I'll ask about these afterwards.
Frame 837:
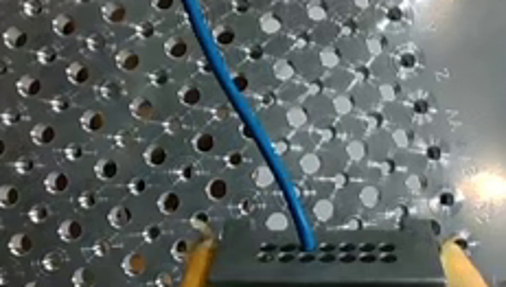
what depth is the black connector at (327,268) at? As far as I can tell, the black connector at (327,268) is 11.3 cm from the camera.
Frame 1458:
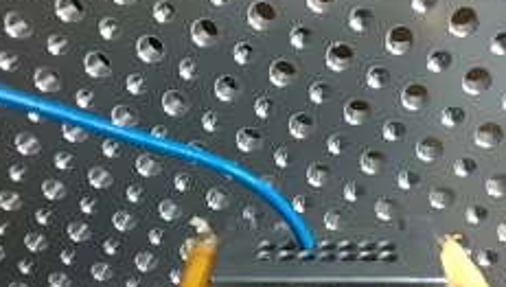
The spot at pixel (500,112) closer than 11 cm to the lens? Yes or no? No
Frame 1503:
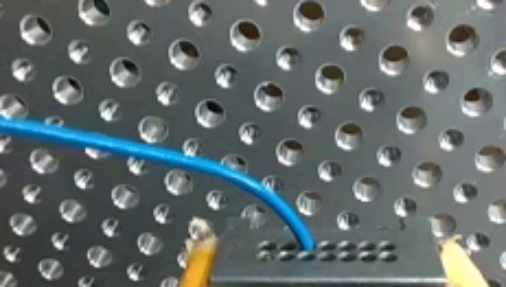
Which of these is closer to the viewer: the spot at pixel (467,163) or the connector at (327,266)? In the comparison between the spot at pixel (467,163) and the connector at (327,266), the closer to the camera is the connector at (327,266).
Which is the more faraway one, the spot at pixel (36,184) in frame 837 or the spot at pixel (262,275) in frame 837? As for the spot at pixel (36,184) in frame 837 and the spot at pixel (262,275) in frame 837, the farther away is the spot at pixel (36,184) in frame 837.
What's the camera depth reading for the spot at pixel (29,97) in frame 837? As far as I can tell, the spot at pixel (29,97) in frame 837 is 27.6 cm from the camera.
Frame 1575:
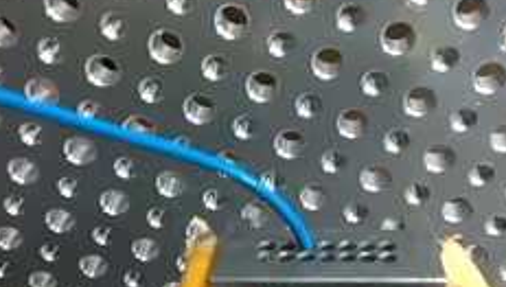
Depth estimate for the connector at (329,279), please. The scene depth at the connector at (329,279) is 10.8 cm.
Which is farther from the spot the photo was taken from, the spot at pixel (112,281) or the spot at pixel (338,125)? Of the spot at pixel (112,281) and the spot at pixel (338,125), the camera is farther from the spot at pixel (112,281).
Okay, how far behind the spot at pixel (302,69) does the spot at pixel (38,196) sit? The spot at pixel (38,196) is more remote from the camera than the spot at pixel (302,69) by 3.1 cm.
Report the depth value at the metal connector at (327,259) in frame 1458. The distance between the lens and the metal connector at (327,259) in frame 1458 is 11.8 cm.
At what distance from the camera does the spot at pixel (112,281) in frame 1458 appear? Relative to the camera, the spot at pixel (112,281) in frame 1458 sits at a depth of 27.5 cm.
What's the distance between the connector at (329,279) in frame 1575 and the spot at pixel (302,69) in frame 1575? The segment joining the connector at (329,279) in frame 1575 and the spot at pixel (302,69) in frame 1575 has a length of 8.7 cm.
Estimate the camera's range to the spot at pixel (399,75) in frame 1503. In camera coordinates, the spot at pixel (399,75) in frame 1503 has a depth of 19.6 cm.
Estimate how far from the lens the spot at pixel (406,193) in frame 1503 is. The camera sees the spot at pixel (406,193) in frame 1503 at a depth of 21.2 cm.
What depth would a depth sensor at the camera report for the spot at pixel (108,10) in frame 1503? The camera's distance to the spot at pixel (108,10) in frame 1503 comes out to 20.7 cm.
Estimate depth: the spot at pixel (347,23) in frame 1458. Measured from the camera, the spot at pixel (347,23) in frame 1458 is 20.9 cm away.
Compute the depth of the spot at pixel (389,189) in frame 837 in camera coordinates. The camera sees the spot at pixel (389,189) in frame 837 at a depth of 26.7 cm.
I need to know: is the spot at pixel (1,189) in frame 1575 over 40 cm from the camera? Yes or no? No
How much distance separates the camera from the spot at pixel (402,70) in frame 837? The distance between the lens and the spot at pixel (402,70) in frame 837 is 27.0 cm.
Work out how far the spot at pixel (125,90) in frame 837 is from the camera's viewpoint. The camera sees the spot at pixel (125,90) in frame 837 at a depth of 27.4 cm.
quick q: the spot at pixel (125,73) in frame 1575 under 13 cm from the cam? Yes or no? No
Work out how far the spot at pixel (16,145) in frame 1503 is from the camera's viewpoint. Relative to the camera, the spot at pixel (16,145) in frame 1503 sits at a depth of 22.7 cm.
